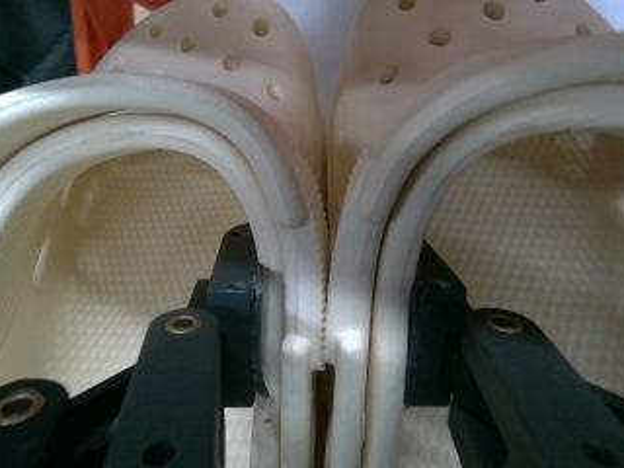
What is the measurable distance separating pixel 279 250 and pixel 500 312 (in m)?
0.042

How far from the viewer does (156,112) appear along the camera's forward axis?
0.080 m

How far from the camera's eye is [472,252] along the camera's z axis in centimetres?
14.8

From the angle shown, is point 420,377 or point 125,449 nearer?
point 125,449

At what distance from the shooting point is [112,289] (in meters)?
0.157

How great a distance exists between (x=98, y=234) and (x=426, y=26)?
13.3 cm

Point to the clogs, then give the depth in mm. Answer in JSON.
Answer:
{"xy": [324, 293], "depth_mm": 84}

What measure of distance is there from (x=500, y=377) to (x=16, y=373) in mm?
135

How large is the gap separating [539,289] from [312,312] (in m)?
0.091

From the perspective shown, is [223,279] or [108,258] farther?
[108,258]

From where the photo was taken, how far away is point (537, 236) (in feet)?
0.489

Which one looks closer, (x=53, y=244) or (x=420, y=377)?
(x=420, y=377)

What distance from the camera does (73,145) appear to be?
86mm

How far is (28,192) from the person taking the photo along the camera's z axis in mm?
92

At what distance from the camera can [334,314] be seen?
0.265 feet

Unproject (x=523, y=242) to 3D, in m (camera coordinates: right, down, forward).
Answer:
(0.072, 0.003, 0.149)

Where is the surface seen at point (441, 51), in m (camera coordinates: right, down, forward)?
(0.031, -0.043, 0.103)

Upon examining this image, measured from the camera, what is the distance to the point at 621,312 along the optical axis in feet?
0.433
